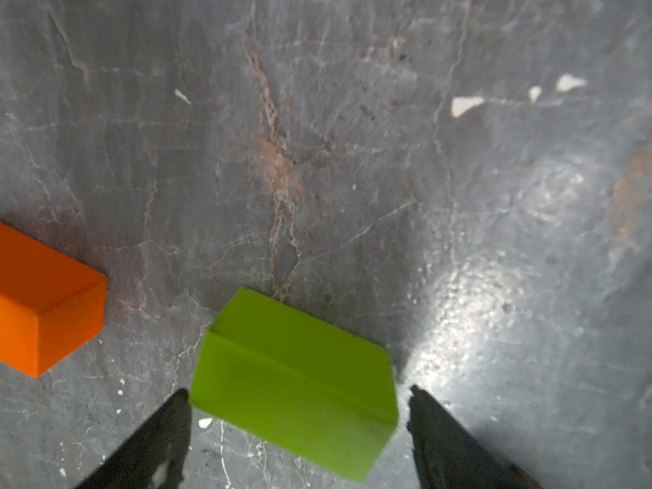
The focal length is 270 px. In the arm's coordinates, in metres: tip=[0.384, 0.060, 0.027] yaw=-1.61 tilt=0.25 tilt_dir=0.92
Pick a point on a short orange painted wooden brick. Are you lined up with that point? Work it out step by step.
Short orange painted wooden brick: at (17, 299)
Where the gripper would land: (308, 401)
Offset right in the image ≈ -0.103 m
Offset up in the image ≈ 0.029 m
Image right, in the arm's axes = (cos(yaw), sin(yaw)) = (cos(-1.61), sin(-1.61)) = (-0.039, -0.999)
Image up, in the arm's axes = (-sin(yaw), cos(yaw)) = (0.999, -0.039)
Move = offset right × image right + offset up × image up = -0.103 × (-0.039, -0.999) + 0.029 × (0.999, -0.039) = (0.033, 0.102) m
Goal = tip + move = (0.384, 0.060) + (0.033, 0.102) = (0.417, 0.162) m
Length of the move = √(0.033² + 0.102²) = 0.107 m
Lined up (within 0.02 m)? 0.107 ≥ 0.02, so no
